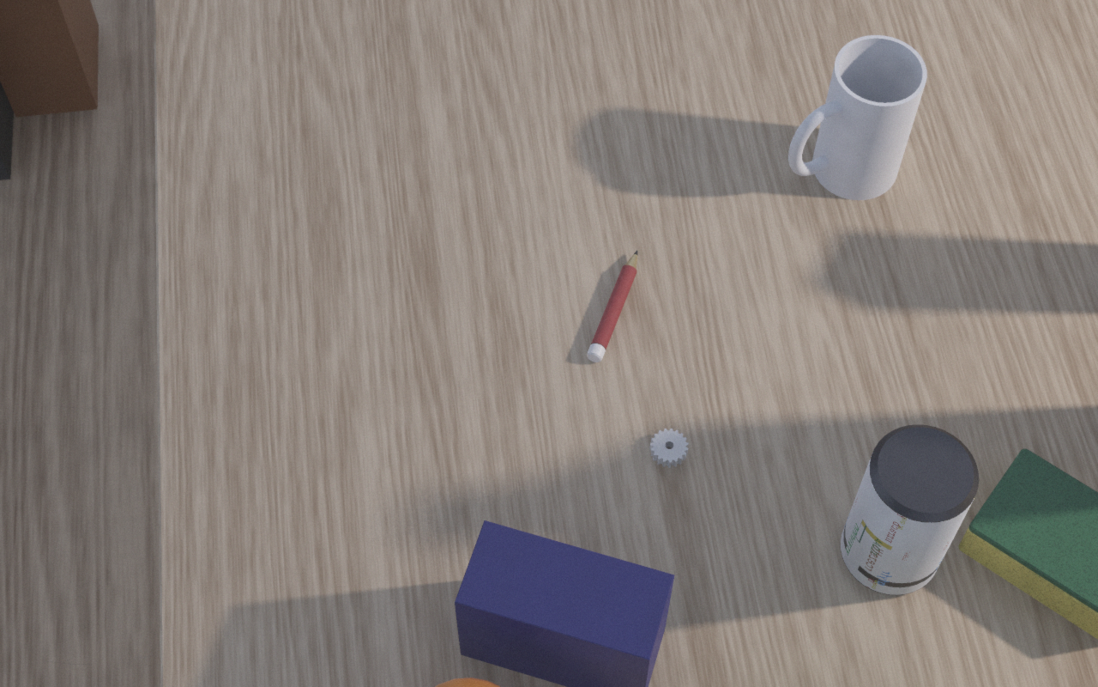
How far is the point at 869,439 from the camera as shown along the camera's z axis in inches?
44.99

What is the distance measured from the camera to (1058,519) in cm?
107.0

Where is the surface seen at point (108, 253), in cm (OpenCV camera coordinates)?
(-55.5, -11.3, 206.9)

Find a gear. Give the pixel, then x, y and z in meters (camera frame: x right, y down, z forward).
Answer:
[666, 453], at (0.080, 0.076, 1.127)

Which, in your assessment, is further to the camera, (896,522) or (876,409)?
(876,409)

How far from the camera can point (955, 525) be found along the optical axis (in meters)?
1.00

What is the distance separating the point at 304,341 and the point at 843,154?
0.42m

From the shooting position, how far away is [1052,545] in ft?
3.48

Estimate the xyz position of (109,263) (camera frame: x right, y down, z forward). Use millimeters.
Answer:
(-552, -101, 2062)

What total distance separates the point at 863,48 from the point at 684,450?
1.061 ft

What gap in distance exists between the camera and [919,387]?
1.16 meters

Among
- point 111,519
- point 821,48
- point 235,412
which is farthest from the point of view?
point 111,519

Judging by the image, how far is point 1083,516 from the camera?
1072 millimetres

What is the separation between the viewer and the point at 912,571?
1.04 m

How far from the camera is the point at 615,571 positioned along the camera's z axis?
3.260 feet

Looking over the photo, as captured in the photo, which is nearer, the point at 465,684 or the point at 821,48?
the point at 465,684

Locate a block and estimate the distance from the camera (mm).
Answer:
[560, 611], 980 mm

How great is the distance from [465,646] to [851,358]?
351mm

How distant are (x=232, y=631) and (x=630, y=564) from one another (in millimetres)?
271
